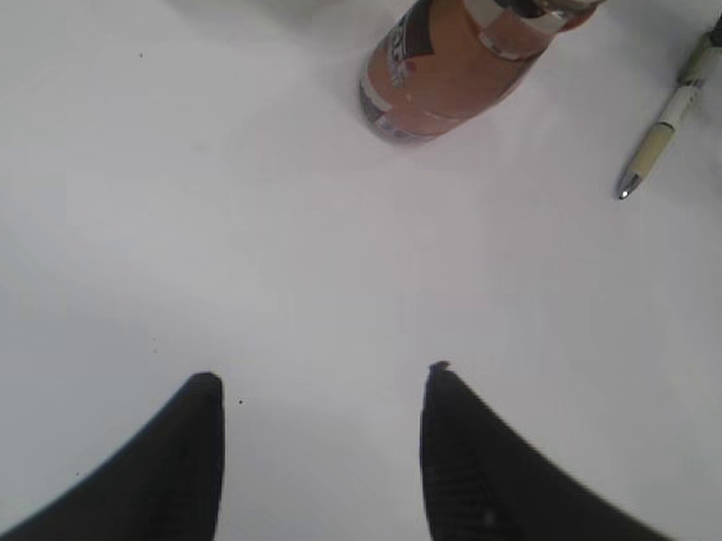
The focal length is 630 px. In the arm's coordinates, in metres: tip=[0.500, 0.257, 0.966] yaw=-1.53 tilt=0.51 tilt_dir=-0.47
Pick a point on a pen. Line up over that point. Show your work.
Pen: pixel (698, 68)
Going straight down, the gripper lands at: (215, 344)
Error right in the picture: about 0.290 m
Error up in the picture: about 0.162 m
Picture right, in the arm's axes = (cos(yaw), sin(yaw)) = (cos(-1.53), sin(-1.53)) = (0.041, -0.999)
Picture up, in the arm's axes = (-sin(yaw), cos(yaw)) = (0.999, 0.041)
Move = error right * picture right + error up * picture up = 0.290 * (0.041, -0.999) + 0.162 * (0.999, 0.041) = (0.174, -0.283) m
New position = tip + move = (0.500, 0.257) + (0.174, -0.283) = (0.674, -0.026) m
Distance to move = sqrt(0.174^2 + (-0.283)^2) = 0.332 m
Lined up to begin with (within 0.02 m)? 0.332 >= 0.02, so no
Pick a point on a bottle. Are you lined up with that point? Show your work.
Bottle: pixel (461, 49)
Going straight down, the gripper lands at: (215, 344)
Error right in the picture: about 0.081 m
Error up in the picture: about 0.117 m
Picture right, in the arm's axes = (cos(yaw), sin(yaw)) = (cos(-1.53), sin(-1.53)) = (0.041, -0.999)
Picture up, in the arm's axes = (-sin(yaw), cos(yaw)) = (0.999, 0.041)
Move = error right * picture right + error up * picture up = 0.081 * (0.041, -0.999) + 0.117 * (0.999, 0.041) = (0.120, -0.076) m
New position = tip + move = (0.500, 0.257) + (0.120, -0.076) = (0.620, 0.181) m
Distance to move = sqrt(0.120^2 + (-0.076)^2) = 0.142 m
Lined up (within 0.02 m)? 0.142 >= 0.02, so no
